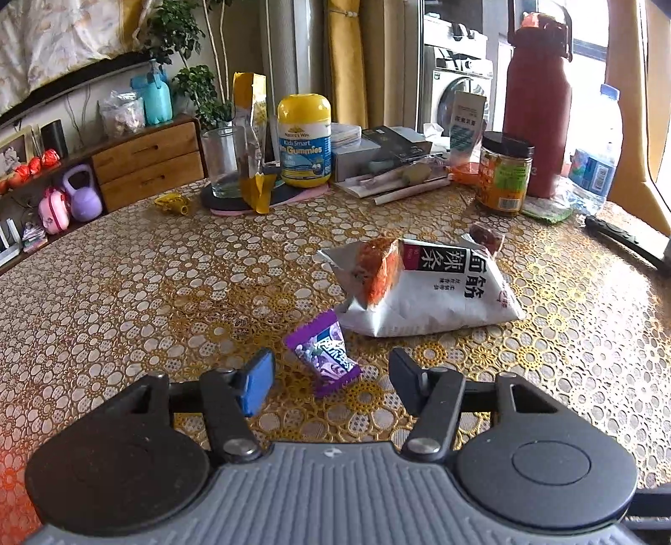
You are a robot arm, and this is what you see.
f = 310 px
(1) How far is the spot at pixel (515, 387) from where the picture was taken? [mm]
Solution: Around 78 mm
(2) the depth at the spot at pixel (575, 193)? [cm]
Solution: Around 32.2 cm
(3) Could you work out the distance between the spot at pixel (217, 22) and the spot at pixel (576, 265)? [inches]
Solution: Around 63.9 in
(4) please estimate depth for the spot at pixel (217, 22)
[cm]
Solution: Around 102.1 cm
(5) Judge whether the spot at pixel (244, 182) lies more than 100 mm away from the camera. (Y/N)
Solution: Y
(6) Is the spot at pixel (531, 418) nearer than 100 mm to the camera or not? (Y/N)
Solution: Y
